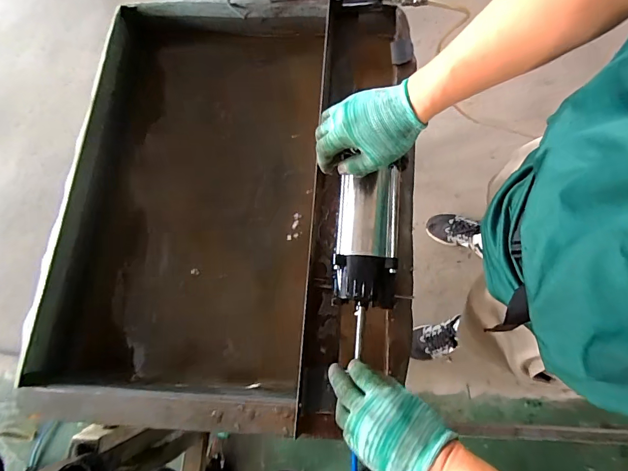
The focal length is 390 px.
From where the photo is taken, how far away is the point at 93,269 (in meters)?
0.76

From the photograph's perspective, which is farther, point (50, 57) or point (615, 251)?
point (50, 57)

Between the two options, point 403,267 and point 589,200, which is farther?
point 403,267

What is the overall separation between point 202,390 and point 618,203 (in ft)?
2.11

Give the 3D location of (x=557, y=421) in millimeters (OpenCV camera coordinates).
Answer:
(744, 559, 1148)

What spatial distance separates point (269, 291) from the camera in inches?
30.29

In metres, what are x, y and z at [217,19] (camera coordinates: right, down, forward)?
(-0.187, -0.433, 0.778)

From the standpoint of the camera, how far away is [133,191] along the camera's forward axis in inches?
32.44

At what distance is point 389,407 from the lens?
43.4cm

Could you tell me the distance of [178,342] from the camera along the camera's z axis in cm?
73.3

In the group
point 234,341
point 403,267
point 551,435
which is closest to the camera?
point 403,267

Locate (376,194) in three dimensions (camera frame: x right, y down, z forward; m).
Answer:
(0.091, -0.059, 0.539)

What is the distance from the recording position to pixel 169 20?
81.2cm

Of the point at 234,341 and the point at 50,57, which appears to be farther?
the point at 50,57

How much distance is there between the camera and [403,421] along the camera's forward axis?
42.6 centimetres

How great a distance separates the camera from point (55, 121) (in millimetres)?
1754

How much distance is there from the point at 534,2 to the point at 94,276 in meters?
0.78

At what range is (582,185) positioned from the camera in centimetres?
29.1

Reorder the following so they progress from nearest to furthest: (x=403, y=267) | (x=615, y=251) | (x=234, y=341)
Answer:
(x=615, y=251) < (x=403, y=267) < (x=234, y=341)

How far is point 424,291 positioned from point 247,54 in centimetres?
92.3

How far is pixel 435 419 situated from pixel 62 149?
1.85 m

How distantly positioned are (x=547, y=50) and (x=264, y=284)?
1.946ft

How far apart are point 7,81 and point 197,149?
130.9 centimetres
